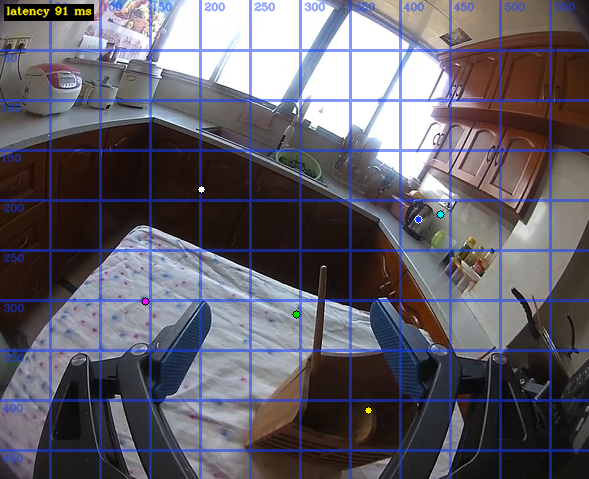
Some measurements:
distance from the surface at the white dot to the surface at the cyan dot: 166.3 centimeters.
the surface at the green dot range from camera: 43.6 centimeters.
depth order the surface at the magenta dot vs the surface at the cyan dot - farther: The surface at the cyan dot.
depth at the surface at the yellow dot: 17.0 centimeters.
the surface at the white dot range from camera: 126.5 centimeters.
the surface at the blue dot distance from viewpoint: 138.7 centimeters.
